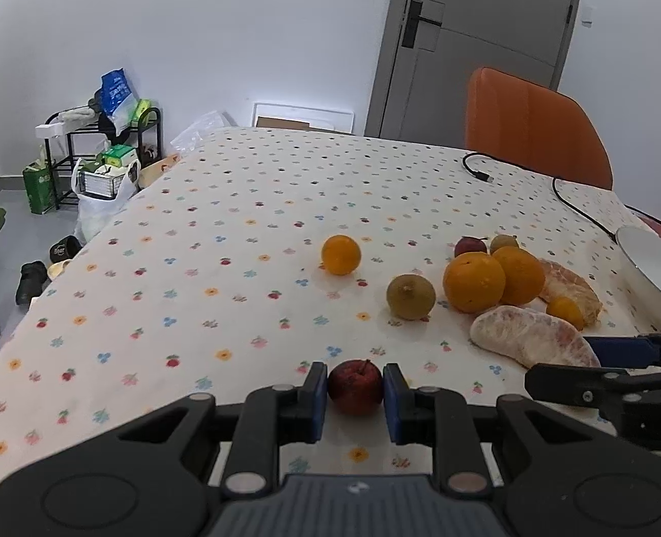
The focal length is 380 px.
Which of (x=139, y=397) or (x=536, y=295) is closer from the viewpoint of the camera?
(x=139, y=397)

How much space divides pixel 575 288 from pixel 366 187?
221 mm

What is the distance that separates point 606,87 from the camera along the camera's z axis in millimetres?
1118

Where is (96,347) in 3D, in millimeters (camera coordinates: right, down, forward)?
(-122, 39, 167)

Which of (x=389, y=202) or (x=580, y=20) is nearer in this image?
(x=389, y=202)

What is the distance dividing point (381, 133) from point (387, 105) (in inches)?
5.56

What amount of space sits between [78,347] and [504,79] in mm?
788

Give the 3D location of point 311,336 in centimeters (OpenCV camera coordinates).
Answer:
(-1.0, 3.6, 19.8)

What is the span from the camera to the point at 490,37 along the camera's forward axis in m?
1.39

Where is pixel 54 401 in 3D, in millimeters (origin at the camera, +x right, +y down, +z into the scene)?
(-131, 60, 134)

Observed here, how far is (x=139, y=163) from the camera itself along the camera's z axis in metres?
1.45

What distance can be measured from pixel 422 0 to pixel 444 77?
0.38 meters

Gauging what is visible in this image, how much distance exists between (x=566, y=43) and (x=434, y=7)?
68.5 cm

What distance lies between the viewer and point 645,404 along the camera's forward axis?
0.312 ft

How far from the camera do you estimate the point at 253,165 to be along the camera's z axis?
1.284 feet

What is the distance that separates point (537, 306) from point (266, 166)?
295 mm

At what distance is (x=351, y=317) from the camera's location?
8.42 inches

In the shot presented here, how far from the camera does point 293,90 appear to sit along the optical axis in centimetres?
159.7

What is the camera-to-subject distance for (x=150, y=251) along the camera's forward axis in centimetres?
24.0

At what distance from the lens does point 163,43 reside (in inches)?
56.88

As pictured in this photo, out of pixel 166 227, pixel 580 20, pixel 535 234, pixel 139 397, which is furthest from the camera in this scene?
pixel 580 20

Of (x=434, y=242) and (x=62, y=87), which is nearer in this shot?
(x=434, y=242)

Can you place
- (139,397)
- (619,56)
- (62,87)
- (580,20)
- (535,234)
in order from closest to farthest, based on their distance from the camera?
(139,397)
(535,234)
(619,56)
(580,20)
(62,87)
